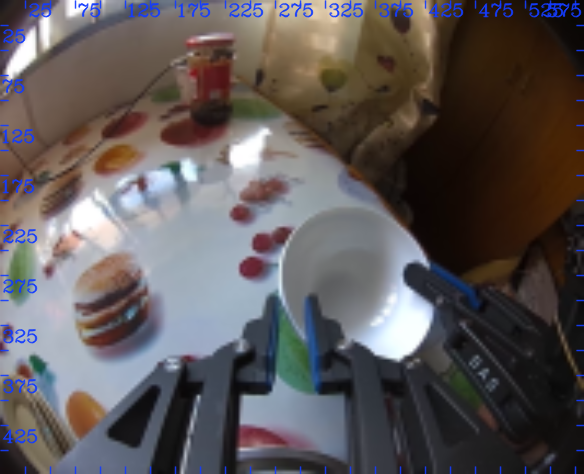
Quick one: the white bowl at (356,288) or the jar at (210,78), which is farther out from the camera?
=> jar
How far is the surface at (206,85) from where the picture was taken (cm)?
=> 22.5
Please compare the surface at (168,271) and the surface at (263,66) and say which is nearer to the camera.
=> surface at (168,271)
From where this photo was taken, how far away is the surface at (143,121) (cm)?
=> 27.9
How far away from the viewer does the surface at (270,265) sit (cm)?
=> 19.0
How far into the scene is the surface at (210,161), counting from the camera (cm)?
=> 24.3
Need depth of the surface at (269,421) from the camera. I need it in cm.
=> 12.8
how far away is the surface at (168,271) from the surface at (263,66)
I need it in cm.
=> 43.2
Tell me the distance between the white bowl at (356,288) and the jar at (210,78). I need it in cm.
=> 29.7
